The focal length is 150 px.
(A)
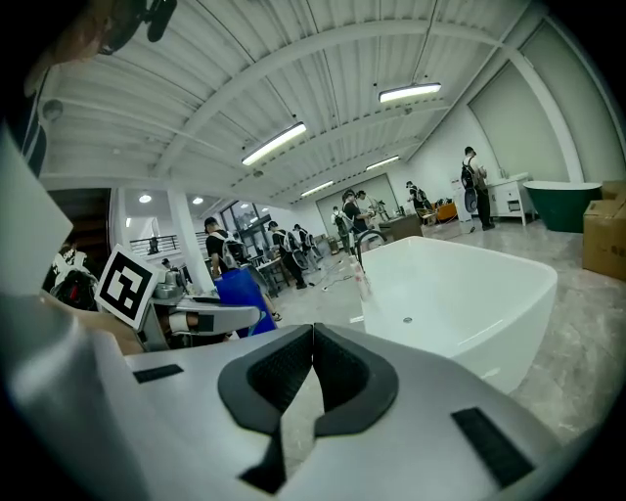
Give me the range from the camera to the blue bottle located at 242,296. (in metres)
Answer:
0.18
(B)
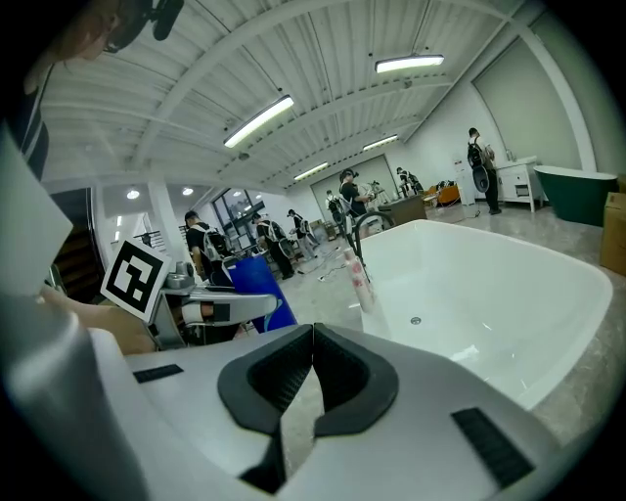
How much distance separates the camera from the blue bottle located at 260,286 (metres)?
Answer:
0.19
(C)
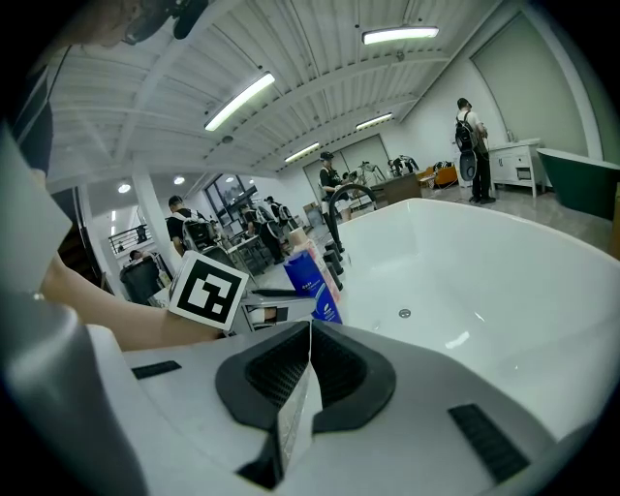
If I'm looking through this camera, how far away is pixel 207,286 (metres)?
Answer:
0.13
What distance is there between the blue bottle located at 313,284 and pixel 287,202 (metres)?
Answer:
5.51
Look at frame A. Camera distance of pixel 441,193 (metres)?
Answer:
3.87
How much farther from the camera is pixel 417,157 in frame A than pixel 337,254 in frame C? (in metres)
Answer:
3.66
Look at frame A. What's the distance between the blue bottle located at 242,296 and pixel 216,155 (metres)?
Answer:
2.97
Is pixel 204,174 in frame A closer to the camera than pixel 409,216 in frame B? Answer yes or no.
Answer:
no
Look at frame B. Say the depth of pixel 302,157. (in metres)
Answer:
4.04
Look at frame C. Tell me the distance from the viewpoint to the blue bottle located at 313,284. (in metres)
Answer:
0.25
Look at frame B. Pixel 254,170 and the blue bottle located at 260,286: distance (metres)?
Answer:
4.25
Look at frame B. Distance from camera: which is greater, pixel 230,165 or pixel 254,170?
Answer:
pixel 254,170
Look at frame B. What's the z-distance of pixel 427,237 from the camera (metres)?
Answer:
1.03
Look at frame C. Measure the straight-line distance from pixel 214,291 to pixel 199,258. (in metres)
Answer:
0.04
